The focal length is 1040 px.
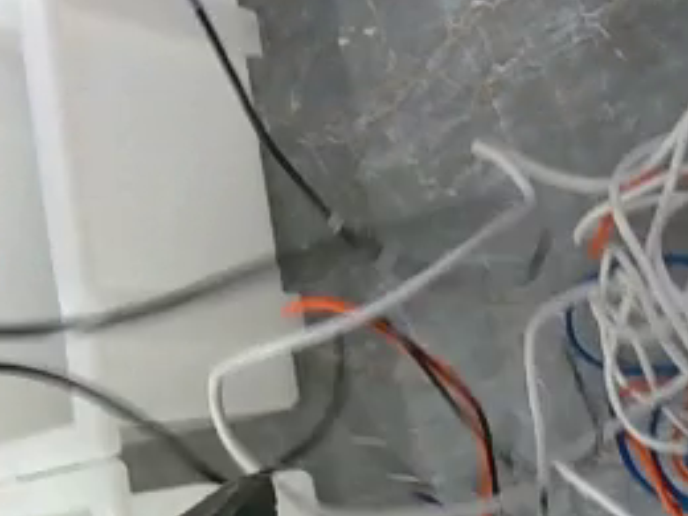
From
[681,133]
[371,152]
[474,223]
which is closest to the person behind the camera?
[681,133]

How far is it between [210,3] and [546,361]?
0.148 metres

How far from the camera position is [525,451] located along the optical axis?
0.872ft

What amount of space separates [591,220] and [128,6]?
0.463ft

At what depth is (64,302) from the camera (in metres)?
0.268

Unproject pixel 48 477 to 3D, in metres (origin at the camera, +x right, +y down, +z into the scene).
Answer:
(-0.074, 0.056, 0.273)

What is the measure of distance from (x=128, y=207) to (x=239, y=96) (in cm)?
6.6

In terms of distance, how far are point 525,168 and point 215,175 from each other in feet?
0.316

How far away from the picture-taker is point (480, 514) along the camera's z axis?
0.901 feet

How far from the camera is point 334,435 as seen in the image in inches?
12.29

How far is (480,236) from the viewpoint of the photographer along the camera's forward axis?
0.917ft

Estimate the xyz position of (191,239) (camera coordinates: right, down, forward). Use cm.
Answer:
(-4.1, -0.4, 30.1)

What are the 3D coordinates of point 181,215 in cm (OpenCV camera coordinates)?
(-4.4, -1.1, 30.0)

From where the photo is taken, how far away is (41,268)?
386mm

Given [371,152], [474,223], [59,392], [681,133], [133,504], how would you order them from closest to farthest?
[681,133] < [133,504] < [474,223] < [371,152] < [59,392]

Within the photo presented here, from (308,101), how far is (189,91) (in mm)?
35

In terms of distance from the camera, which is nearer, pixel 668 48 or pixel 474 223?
pixel 668 48

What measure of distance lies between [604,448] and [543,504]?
2.4cm

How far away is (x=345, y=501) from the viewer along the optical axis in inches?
12.16

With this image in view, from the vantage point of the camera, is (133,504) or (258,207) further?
(258,207)

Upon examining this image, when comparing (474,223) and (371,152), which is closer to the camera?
(474,223)

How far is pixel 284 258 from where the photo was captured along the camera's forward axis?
1.083 feet

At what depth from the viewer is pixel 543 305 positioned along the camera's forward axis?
0.865ft
